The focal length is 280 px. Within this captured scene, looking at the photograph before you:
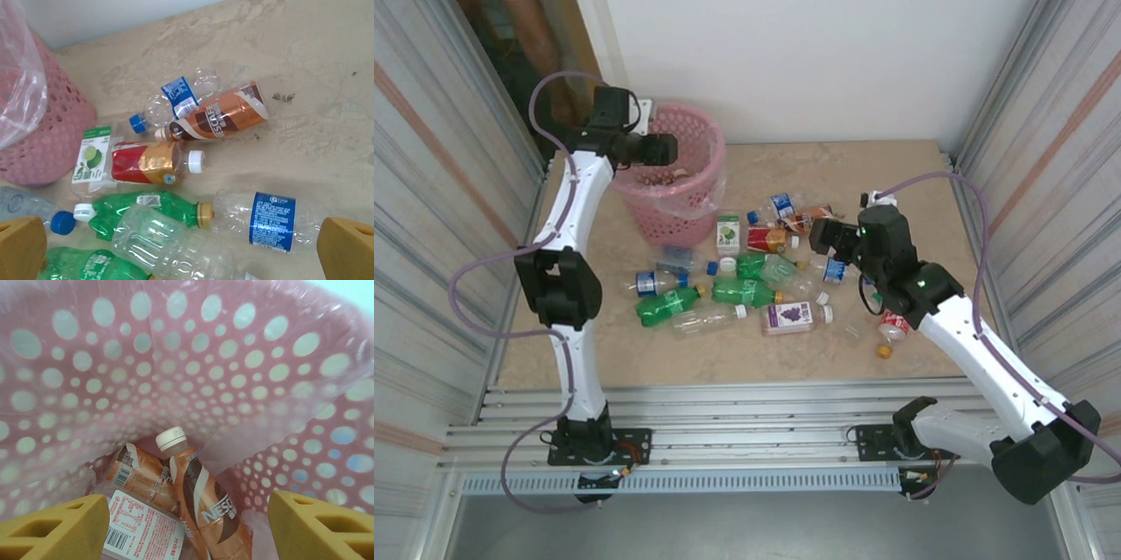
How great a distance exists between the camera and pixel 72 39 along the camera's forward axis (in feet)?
2.192

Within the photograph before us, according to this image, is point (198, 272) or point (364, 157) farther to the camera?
point (364, 157)

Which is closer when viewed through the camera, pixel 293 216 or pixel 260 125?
pixel 293 216

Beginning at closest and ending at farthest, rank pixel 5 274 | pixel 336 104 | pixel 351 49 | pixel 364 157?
pixel 5 274, pixel 364 157, pixel 336 104, pixel 351 49

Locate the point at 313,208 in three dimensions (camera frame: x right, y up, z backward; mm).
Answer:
(127, -69, -280)

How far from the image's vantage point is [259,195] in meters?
0.302

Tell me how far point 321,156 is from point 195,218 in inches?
6.90

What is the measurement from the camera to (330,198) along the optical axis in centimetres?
32.5

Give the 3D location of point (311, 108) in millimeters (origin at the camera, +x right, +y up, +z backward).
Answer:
(173, 44, -385)

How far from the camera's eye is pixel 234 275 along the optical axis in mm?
287

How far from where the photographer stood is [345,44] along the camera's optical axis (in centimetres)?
41.4

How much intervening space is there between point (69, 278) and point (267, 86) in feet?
1.217

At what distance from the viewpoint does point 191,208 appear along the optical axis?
34.3 centimetres

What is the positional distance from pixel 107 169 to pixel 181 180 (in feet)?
0.363

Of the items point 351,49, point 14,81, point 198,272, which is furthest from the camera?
point 351,49

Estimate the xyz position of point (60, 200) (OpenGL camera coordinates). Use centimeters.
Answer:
(-20.7, -10.0, -44.7)

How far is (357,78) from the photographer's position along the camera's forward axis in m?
0.384

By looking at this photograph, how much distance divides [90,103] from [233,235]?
14.90 inches

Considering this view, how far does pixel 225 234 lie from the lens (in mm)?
312

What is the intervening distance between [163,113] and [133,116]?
0.166 ft

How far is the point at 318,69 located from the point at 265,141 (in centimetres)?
14.1

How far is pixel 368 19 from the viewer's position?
42.3 cm

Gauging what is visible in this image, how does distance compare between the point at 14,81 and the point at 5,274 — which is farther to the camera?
the point at 14,81
